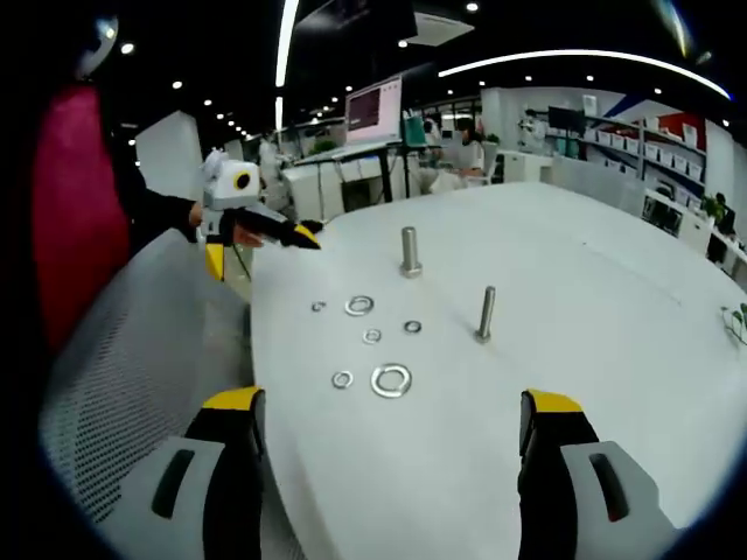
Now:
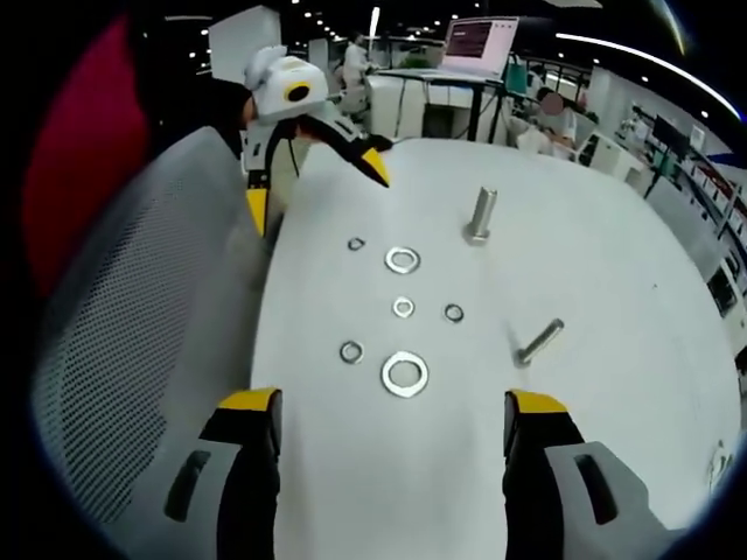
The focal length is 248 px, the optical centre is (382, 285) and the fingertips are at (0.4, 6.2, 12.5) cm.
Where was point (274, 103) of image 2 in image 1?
[226, 190]
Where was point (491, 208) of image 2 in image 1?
[415, 242]
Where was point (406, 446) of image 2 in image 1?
[407, 434]
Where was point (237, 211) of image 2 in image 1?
[210, 302]
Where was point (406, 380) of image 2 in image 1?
[393, 384]
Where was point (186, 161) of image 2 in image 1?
[163, 256]
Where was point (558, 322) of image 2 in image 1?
[490, 288]
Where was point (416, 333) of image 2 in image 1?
[388, 350]
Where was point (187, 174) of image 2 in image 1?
[166, 266]
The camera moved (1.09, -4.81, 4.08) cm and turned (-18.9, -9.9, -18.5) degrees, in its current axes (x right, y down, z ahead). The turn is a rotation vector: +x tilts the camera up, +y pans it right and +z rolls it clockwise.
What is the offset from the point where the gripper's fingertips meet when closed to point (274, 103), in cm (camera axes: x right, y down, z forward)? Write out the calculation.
Match in image 1: (226, 190)
Lens distortion: too large to triangulate
Depth: about 17.0 cm
Right of the camera: about -10.2 cm
Down from the camera: about -17.2 cm
From the fingertips = (right, down, depth) - fingertips = (-10.2, -17.2, 17.0) - (0.4, 6.2, 12.5) = (-10.6, -23.4, 4.5) cm
Between the fingers? no
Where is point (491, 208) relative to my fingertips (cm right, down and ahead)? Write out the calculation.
Match in image 1: (415, 242)
Lens distortion: too large to triangulate
Depth: about 22.8 cm
Right of the camera: about 11.2 cm
Down from the camera: about -7.9 cm
From the fingertips = (right, down, depth) - fingertips = (11.2, -7.9, 22.8) - (0.4, 6.2, 12.5) = (10.8, -14.1, 10.3) cm
Between the fingers? no
